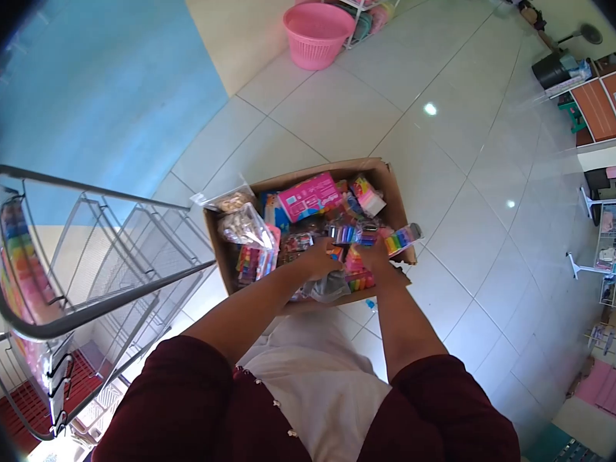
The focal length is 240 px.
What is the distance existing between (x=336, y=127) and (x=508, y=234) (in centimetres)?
101.0

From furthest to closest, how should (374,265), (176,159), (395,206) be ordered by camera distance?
(176,159), (395,206), (374,265)

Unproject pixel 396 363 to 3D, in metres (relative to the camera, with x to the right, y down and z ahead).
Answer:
(0.148, 0.225, 0.335)

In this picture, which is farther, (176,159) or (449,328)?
(449,328)

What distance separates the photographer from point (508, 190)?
2.972ft

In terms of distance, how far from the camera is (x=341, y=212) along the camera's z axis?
0.686m

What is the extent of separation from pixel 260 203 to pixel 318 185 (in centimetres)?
18.1

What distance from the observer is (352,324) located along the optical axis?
84.3 cm

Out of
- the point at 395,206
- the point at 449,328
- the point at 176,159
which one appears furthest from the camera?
the point at 449,328

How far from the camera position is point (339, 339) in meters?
0.585

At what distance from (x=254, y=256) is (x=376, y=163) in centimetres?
45.4

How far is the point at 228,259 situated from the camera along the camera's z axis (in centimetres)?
68.3

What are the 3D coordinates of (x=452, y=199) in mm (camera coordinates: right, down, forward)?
(602, -139, 855)

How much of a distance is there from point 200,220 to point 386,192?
2.070ft

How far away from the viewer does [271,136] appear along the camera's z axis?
81.9cm

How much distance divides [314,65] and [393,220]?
69.1cm

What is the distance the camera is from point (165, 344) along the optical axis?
9.98 inches

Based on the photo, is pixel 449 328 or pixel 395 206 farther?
pixel 449 328

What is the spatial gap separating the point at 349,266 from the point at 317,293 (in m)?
0.223

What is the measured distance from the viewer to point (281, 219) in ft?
2.291

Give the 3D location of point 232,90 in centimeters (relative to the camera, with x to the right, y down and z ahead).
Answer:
(-30.3, -56.5, 79.5)

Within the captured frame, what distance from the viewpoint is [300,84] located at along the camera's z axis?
825mm
